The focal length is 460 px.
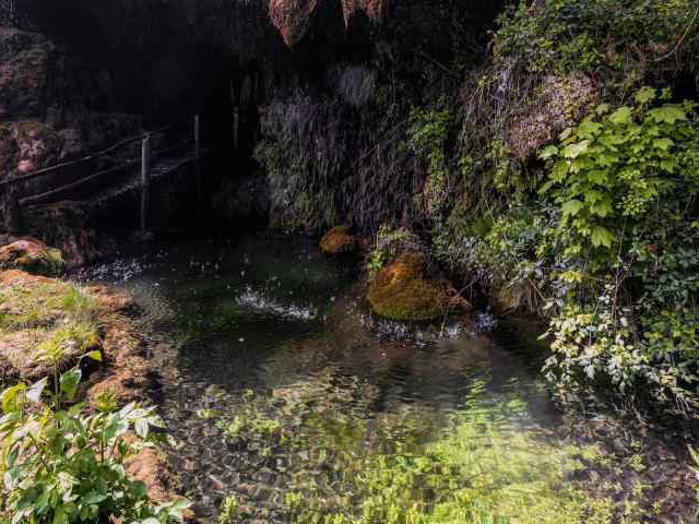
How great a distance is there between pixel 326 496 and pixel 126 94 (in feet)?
52.0

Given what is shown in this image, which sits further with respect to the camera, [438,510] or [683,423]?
[683,423]

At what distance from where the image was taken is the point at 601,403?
4267mm

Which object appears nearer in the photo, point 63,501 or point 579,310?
point 63,501

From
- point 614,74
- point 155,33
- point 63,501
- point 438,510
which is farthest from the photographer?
point 155,33

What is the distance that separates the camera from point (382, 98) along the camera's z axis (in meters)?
8.87

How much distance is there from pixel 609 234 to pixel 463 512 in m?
2.62

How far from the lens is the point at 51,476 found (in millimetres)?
2126

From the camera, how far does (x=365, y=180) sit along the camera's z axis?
9094 mm

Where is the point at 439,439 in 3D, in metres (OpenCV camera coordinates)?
(0.76, 1.51, 3.93)

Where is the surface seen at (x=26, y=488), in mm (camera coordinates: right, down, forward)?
(-1562, 1097, 2145)

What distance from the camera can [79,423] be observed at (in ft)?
7.51

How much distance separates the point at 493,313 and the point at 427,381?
185cm

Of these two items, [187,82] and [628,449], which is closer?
[628,449]

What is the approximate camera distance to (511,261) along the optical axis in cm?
546

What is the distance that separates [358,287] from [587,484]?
470 cm

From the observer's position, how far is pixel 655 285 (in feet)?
13.6

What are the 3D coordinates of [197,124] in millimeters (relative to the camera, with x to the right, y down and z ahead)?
(-4910, -4409, 14507)

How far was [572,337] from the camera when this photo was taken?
4630 mm

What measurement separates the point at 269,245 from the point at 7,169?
645 cm

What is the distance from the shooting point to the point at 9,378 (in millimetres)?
4327

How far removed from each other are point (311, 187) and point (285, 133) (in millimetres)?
1741

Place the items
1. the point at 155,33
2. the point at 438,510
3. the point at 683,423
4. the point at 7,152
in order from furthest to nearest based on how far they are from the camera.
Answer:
the point at 155,33, the point at 7,152, the point at 683,423, the point at 438,510
